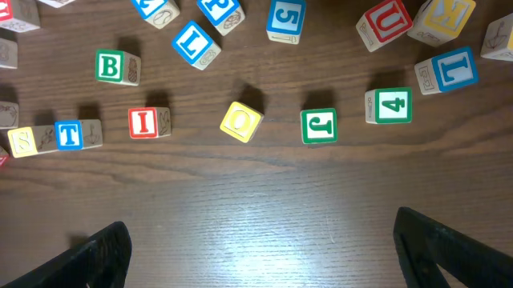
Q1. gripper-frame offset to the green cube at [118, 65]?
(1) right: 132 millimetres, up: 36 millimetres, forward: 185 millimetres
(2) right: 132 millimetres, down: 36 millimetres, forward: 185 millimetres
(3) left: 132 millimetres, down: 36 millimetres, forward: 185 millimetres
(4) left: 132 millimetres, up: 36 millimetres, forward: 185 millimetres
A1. 4

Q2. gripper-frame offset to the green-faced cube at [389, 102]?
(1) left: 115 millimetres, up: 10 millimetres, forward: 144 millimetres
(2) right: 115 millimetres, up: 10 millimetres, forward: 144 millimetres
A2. 2

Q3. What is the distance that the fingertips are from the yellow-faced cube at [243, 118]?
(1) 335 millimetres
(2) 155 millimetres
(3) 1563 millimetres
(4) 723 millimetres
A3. 2

